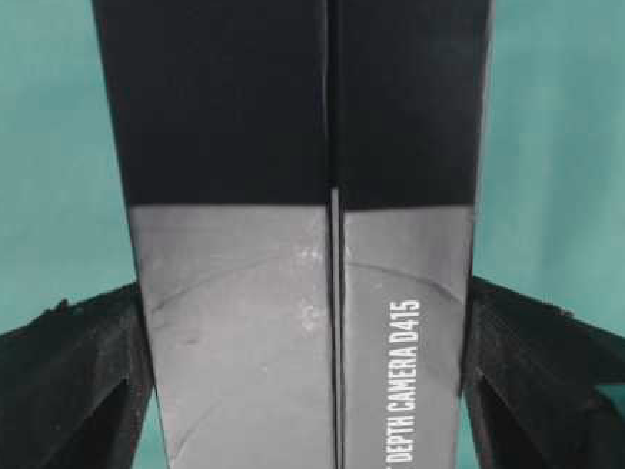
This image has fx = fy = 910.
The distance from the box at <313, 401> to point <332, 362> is 0.8 centimetres.
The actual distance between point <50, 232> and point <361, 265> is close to 21.2 centimetres.
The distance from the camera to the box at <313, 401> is 15.4 centimetres.
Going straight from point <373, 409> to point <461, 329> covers 2.1 centimetres.
